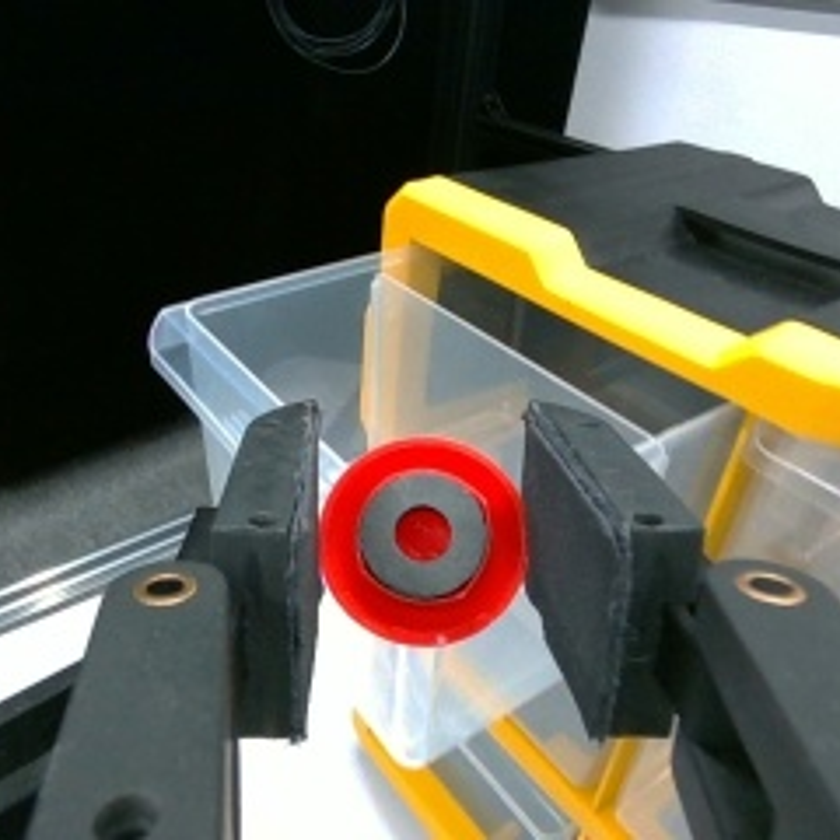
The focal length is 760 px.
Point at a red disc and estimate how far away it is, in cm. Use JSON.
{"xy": [404, 621], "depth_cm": 8.5}
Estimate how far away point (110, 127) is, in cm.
121.5
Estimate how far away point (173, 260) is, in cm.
141.2
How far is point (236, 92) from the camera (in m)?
1.310
